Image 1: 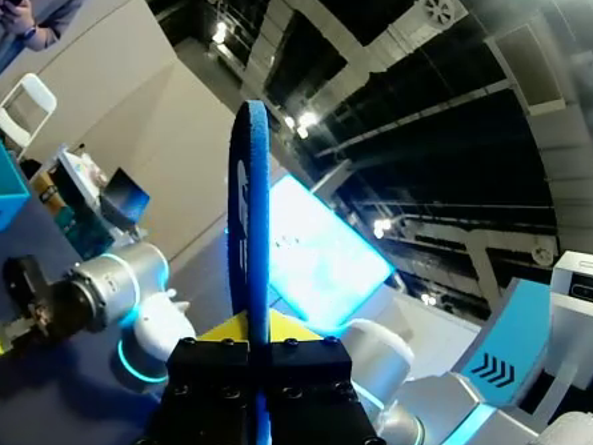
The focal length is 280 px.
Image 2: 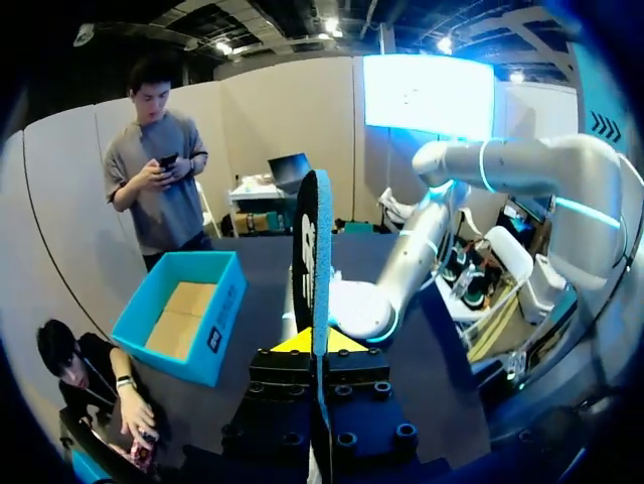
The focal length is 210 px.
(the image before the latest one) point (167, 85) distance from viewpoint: 2.15m
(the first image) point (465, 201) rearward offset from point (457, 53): 2.02m
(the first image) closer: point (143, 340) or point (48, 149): point (143, 340)
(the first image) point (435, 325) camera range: 2.51m
